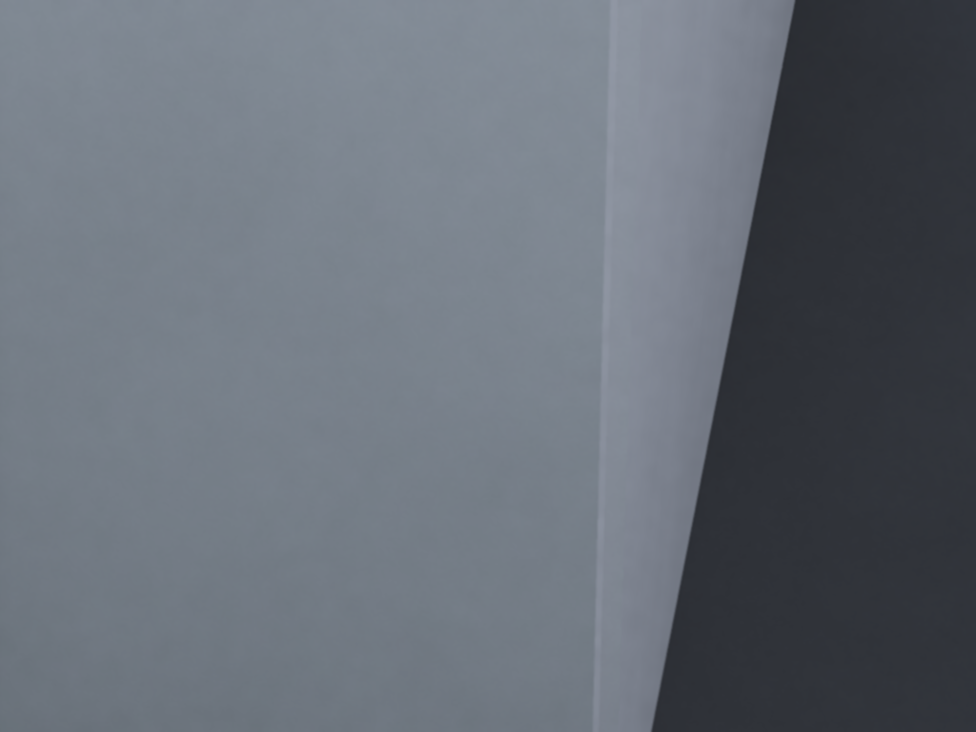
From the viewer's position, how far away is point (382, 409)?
17.02 inches

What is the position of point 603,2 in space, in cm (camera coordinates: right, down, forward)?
(1.6, -5.1, 37.9)

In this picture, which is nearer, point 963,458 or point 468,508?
point 468,508

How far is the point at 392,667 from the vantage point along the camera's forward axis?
46.8 centimetres

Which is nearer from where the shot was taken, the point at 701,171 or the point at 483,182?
the point at 483,182

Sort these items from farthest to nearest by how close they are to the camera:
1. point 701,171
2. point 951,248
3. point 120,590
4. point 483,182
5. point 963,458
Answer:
point 951,248 > point 963,458 > point 701,171 > point 120,590 > point 483,182

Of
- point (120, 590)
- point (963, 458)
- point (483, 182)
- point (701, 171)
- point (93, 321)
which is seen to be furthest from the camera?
point (963, 458)

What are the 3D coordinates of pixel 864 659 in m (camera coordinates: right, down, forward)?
(0.080, 0.062, 0.569)

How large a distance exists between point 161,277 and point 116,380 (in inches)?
0.95

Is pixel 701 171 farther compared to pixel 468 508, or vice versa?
pixel 701 171

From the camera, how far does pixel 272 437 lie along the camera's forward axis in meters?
0.440

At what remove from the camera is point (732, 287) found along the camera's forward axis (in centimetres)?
65.2

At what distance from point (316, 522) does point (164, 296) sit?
0.050m

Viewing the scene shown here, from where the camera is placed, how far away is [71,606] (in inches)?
18.66

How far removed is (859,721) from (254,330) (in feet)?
0.619

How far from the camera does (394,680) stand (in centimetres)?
47.0

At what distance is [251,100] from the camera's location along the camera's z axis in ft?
1.313

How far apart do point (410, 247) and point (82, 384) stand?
0.066m

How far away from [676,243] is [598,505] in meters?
0.068

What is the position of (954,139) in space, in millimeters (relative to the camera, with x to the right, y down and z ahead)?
(126, -61, 727)

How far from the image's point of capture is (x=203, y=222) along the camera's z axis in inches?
16.38

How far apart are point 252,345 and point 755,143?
275 millimetres

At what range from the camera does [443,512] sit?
44.3 cm
